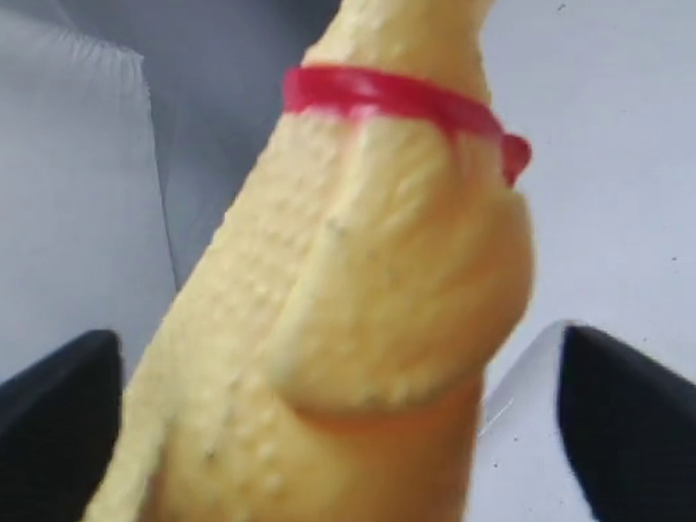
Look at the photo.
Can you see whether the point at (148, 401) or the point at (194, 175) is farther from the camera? The point at (194, 175).
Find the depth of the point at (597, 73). 437 mm.
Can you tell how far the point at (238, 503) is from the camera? 99 mm.
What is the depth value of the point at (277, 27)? 864 mm.
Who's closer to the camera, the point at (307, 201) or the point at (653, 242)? The point at (307, 201).
